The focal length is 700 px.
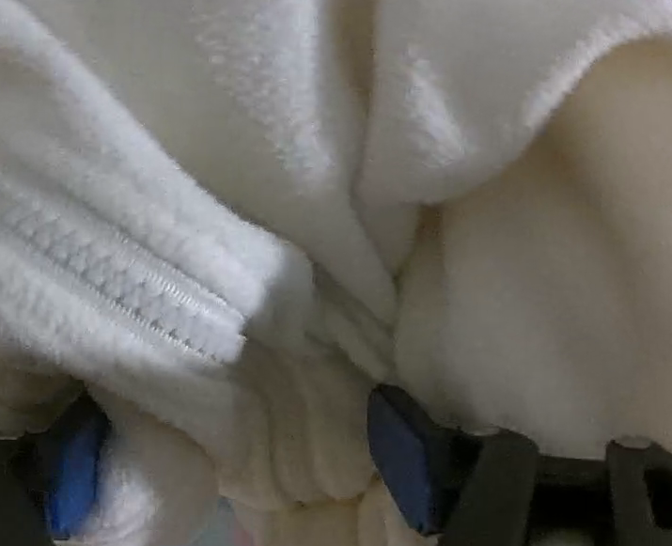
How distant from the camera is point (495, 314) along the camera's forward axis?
123 mm

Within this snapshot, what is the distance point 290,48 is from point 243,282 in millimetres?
39

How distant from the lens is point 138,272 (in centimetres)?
10.6

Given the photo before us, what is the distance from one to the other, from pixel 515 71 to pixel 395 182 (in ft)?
0.09

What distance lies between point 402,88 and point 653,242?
0.159ft

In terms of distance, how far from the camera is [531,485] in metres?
0.09

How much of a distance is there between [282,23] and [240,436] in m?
0.07

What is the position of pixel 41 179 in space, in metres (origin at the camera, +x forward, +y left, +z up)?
(0.102, 0.046, 0.015)

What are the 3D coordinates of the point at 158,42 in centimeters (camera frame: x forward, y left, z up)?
(10.8, 2.9, 3.8)

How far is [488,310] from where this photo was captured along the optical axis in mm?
123

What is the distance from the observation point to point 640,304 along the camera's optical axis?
11.0 cm

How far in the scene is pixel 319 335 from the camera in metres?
0.13

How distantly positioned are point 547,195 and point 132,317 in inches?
2.90

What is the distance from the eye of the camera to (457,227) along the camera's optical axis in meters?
0.12

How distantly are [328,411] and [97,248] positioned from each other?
5.3cm

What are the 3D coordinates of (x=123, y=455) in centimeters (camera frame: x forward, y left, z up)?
(11.3, 3.6, -3.1)

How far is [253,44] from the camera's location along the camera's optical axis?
107 mm

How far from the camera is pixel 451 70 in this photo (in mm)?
108
